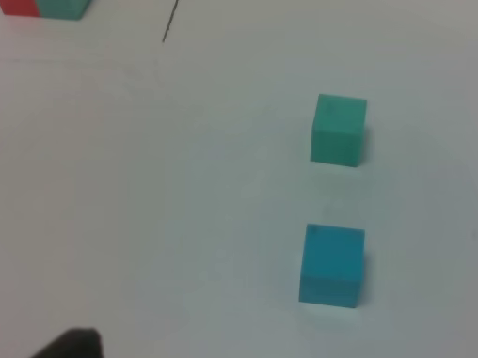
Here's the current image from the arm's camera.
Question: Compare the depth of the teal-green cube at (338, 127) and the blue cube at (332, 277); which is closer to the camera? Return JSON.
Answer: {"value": "blue cube"}

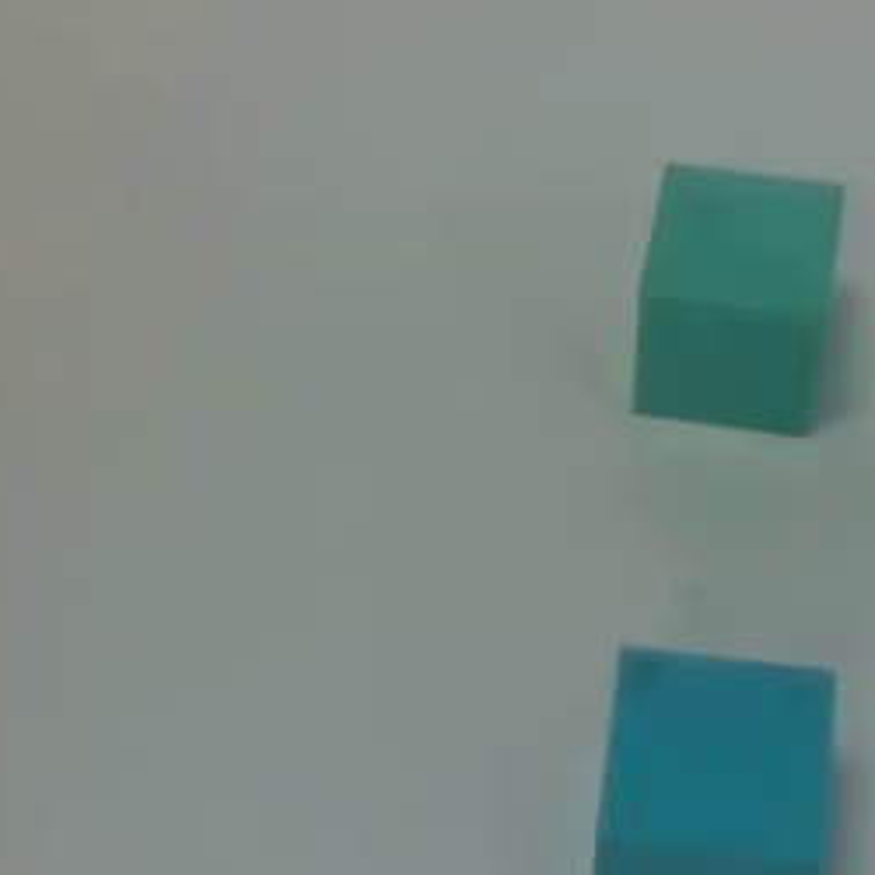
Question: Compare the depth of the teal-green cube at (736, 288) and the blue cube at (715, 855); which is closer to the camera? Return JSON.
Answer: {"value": "blue cube"}

